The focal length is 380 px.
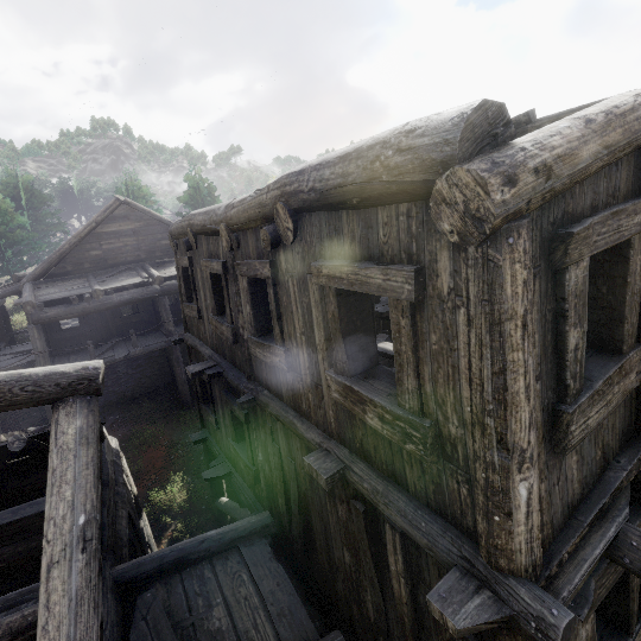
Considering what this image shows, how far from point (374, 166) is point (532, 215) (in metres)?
1.07

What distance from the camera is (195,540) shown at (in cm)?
574

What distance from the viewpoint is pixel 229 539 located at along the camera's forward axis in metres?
5.89

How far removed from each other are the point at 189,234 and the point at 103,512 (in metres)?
5.16

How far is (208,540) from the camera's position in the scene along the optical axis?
5.78 meters

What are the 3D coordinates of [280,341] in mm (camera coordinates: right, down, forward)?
(-511, 255, 4883)

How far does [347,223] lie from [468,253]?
4.08 feet

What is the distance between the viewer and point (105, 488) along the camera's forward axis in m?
6.84

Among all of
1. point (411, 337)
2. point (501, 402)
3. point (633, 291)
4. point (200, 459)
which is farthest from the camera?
point (200, 459)

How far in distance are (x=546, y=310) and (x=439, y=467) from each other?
4.48 ft

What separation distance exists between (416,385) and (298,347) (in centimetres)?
198

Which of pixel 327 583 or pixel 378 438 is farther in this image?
pixel 327 583

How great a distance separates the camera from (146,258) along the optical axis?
17756 millimetres

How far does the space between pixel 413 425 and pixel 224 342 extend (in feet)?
17.1

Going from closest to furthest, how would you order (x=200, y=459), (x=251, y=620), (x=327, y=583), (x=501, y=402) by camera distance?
(x=501, y=402) < (x=251, y=620) < (x=327, y=583) < (x=200, y=459)

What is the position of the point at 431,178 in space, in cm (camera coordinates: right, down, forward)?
(67, -86, 225)

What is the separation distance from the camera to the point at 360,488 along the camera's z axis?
3762 mm

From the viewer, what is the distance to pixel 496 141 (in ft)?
7.23

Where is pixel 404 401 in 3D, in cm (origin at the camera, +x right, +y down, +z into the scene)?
(65, 62, 297)

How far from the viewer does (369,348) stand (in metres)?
3.74

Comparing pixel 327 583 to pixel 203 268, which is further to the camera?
pixel 203 268

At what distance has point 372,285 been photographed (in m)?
2.88

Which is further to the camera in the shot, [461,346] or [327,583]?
[327,583]
